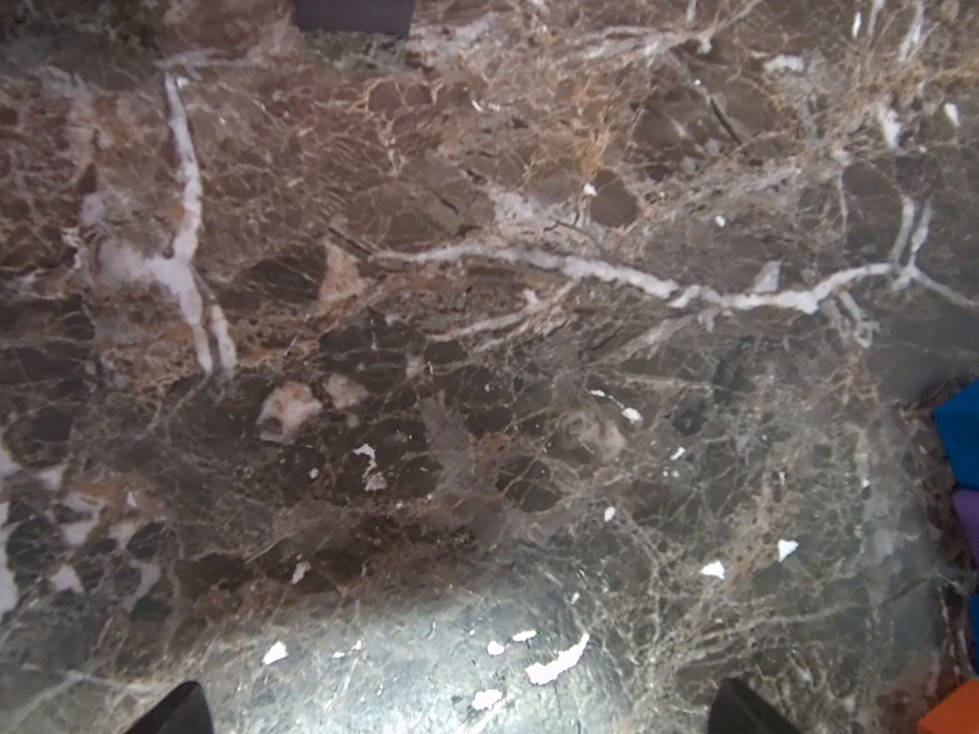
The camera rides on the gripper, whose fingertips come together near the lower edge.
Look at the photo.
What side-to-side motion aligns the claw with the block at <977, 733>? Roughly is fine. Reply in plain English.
Seen from the wrist camera, the block at <977, 733> is offset from the fingertips by 17 cm to the right.
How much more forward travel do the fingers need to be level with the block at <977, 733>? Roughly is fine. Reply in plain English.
Along the gripper's pointing direction, the block at <977, 733> lies ahead of the fingertips by 4 cm.
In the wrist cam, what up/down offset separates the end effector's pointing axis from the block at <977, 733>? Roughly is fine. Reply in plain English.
In the gripper's frame, the block at <977, 733> sits relative to its pointing line, up or down, at 7 cm down.
